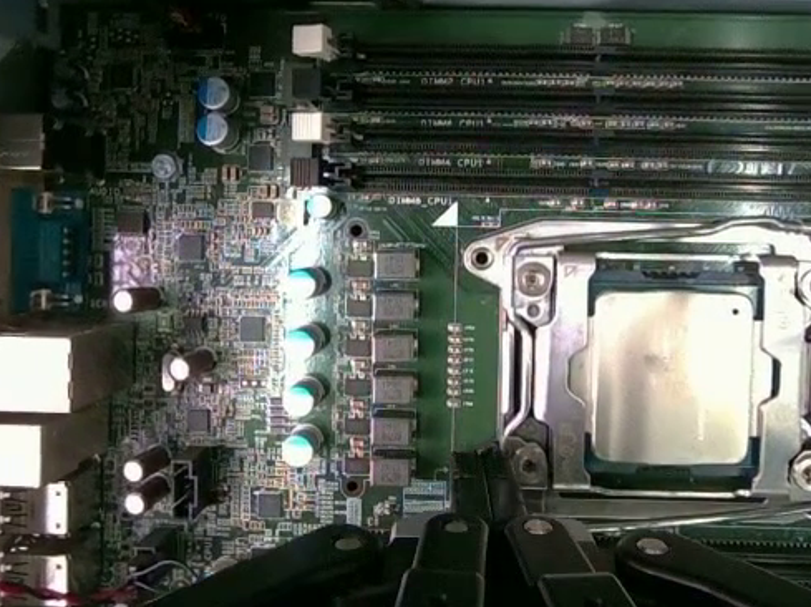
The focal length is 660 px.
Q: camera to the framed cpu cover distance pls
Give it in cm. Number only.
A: 16.0
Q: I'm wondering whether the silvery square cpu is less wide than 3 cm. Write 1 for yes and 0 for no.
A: 0
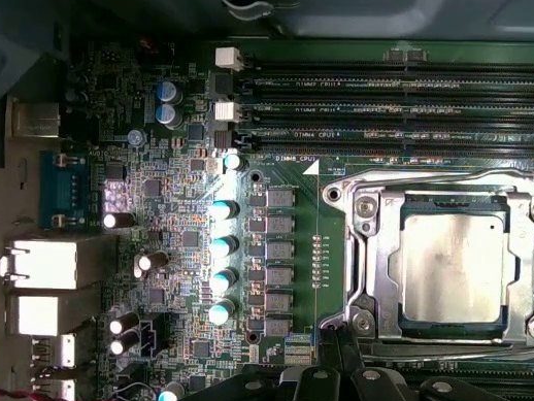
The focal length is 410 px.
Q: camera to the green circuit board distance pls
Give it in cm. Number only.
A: 16.7
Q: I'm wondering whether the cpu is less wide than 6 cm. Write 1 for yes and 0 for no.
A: 1
